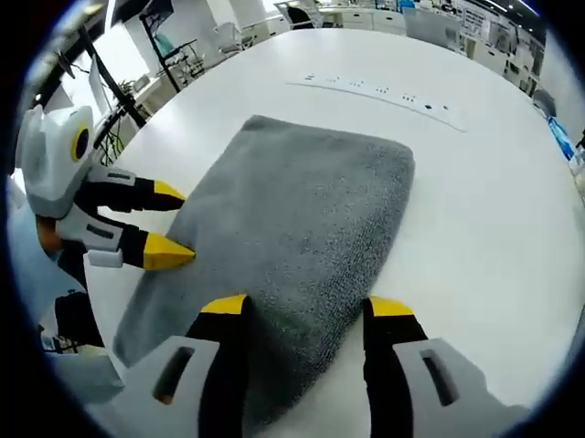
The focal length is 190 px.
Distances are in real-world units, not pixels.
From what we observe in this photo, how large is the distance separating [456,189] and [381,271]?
11.0 centimetres

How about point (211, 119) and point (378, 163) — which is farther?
point (211, 119)

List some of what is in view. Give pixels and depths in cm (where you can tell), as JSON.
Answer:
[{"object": "table", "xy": [494, 201]}, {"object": "towel", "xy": [302, 219], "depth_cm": 12.7}]

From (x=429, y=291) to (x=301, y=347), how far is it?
0.096m

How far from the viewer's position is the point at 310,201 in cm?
13.2

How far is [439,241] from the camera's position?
0.123 m

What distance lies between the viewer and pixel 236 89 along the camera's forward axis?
316mm

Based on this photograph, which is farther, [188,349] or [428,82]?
[428,82]

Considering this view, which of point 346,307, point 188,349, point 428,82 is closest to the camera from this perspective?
point 188,349

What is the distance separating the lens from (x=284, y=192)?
14.4 cm

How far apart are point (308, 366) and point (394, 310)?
0.194 feet

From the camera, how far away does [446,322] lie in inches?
3.72

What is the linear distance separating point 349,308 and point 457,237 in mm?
108

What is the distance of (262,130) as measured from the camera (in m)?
0.194

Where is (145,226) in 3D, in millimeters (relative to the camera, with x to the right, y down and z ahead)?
(-207, 17, 197)

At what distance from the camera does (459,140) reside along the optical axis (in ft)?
0.525

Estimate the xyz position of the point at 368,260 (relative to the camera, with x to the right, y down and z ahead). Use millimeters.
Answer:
(41, 28, 110)

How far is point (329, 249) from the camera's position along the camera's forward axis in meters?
0.113
